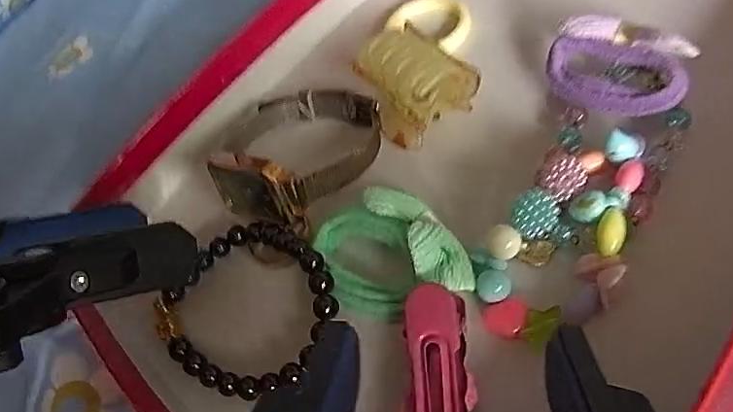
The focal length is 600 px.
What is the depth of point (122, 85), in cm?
31.0
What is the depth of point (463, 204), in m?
0.185
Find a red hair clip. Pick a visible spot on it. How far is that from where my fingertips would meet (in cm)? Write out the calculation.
Where the fingertips would meet: pixel (450, 347), depth: about 12.9 cm
Red hair clip: pixel (441, 396), depth: about 13.9 cm
Forward = object depth - fingertip depth = 13.9 - 12.9 = 1.0 cm
Right of the fingertips: about -0.2 cm
Down from the fingertips: about 1.6 cm
Straight-line distance = sqrt(forward^2 + right^2 + down^2) = sqrt(1.0^2 + (-0.2)^2 + 1.6^2) = 1.9 cm
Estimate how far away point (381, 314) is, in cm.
16.7
